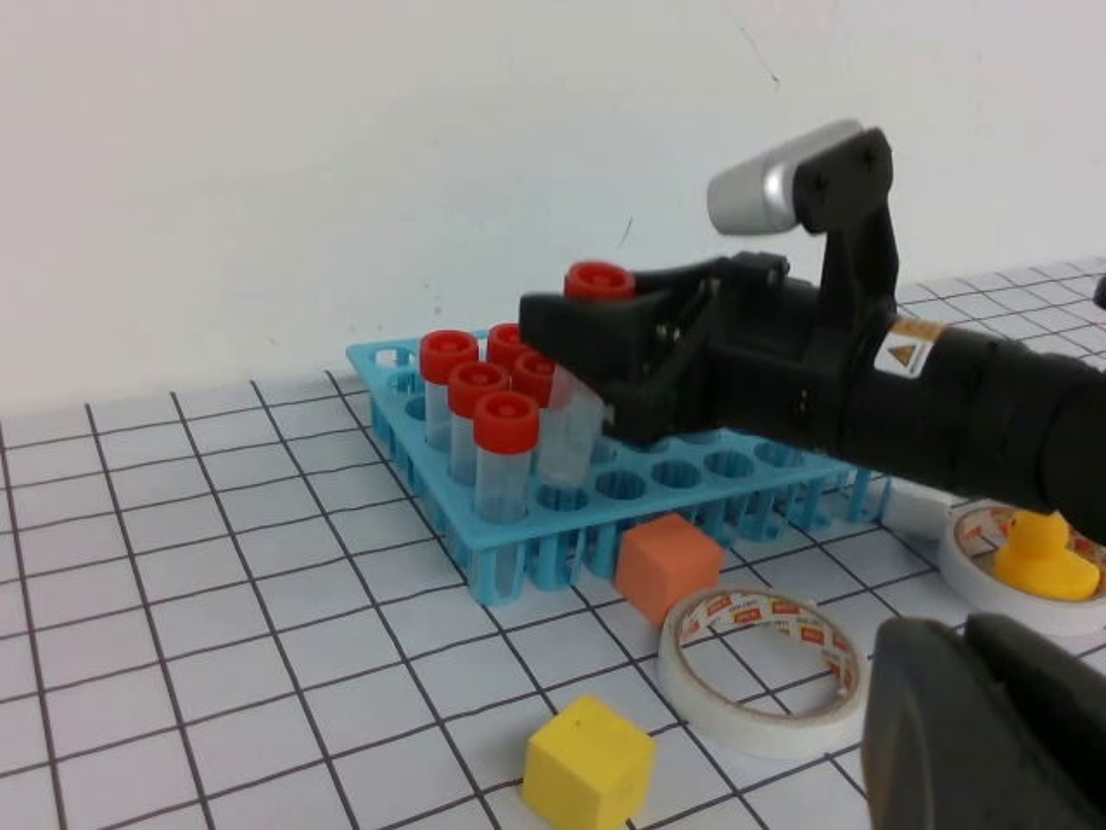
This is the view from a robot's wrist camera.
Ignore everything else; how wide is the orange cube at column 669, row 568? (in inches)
1.9 inches
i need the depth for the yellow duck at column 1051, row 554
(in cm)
53.0 centimetres
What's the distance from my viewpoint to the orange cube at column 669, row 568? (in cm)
48.8 centimetres
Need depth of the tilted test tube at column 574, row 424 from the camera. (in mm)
469 millimetres
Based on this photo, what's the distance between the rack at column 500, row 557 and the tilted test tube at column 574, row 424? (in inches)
2.9 inches
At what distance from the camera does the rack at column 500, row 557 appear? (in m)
0.488 metres
